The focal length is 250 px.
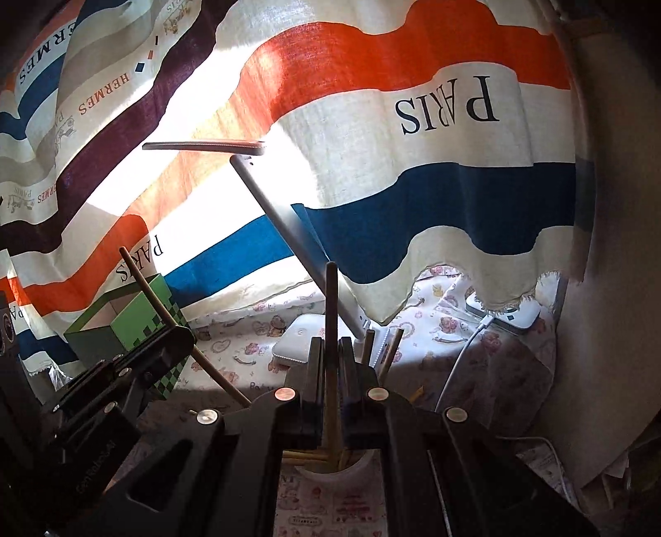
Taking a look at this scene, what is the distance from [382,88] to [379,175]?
8.8cm

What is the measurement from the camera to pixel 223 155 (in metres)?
0.249

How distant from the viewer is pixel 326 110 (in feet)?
0.469

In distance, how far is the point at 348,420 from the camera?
7.1 cm

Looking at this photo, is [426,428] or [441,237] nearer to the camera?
[426,428]

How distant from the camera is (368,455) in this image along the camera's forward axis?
0.212 meters

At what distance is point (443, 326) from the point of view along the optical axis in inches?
11.26

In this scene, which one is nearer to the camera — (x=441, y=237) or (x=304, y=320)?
(x=441, y=237)

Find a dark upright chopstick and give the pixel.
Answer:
(331, 302)

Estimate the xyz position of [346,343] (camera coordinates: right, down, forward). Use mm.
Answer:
(8, 31, 117)

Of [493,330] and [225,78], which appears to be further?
[493,330]

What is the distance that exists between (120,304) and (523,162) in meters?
0.575

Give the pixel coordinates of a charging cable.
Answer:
(459, 355)

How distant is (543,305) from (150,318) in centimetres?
52.7

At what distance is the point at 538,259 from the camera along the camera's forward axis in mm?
170

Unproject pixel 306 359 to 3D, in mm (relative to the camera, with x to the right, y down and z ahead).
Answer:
(-27, 89, 270)

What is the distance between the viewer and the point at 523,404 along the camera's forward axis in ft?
0.937

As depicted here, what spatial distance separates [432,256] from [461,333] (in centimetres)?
9.9

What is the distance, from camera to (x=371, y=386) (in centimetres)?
8.7
